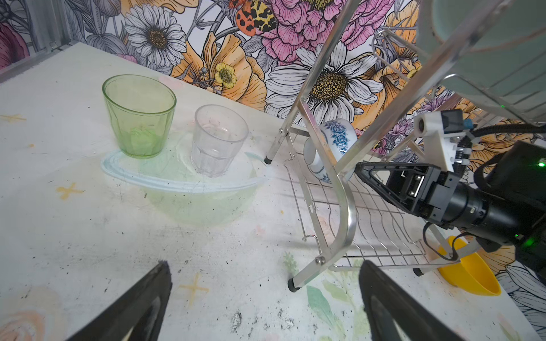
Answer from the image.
To move the green tumbler to the centre of the picture, should it be slid left or right?
right
A hand reaching in from which edge of the photo is less likely to knock the green tumbler, left or right?
right
